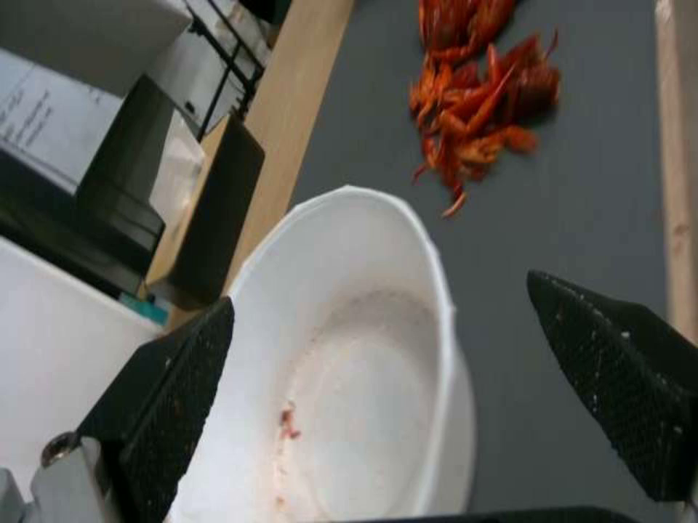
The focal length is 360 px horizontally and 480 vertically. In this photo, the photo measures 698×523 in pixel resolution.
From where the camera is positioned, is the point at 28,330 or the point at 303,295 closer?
the point at 303,295

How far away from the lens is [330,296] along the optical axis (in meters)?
0.34

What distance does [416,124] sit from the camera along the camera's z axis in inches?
15.27

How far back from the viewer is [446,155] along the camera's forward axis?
0.34 m

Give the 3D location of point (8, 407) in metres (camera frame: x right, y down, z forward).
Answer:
(-0.454, 0.142, 0.464)

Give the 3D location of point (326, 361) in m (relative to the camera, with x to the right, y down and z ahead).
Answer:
(-0.023, 0.070, 0.338)

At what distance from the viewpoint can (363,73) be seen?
491mm

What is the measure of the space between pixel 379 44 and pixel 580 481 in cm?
44.5

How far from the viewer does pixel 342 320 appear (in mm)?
345

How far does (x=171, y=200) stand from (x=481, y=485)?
47.2 cm

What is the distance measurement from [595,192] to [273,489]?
0.32m

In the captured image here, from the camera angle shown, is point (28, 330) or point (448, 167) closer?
point (448, 167)

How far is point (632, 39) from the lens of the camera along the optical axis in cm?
27.7

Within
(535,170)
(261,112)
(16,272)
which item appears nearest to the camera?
(535,170)

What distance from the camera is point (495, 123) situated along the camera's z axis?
316 mm

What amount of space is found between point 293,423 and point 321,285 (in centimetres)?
10.1

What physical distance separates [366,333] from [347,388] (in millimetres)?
41

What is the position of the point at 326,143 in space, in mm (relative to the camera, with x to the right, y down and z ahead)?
(-32, -123, 480)

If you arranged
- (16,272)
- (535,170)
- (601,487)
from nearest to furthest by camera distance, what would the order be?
1. (601,487)
2. (535,170)
3. (16,272)

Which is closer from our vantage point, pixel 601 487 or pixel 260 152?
pixel 601 487

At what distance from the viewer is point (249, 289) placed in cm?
32.8

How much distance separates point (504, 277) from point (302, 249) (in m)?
0.17

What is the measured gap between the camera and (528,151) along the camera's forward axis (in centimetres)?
29.5
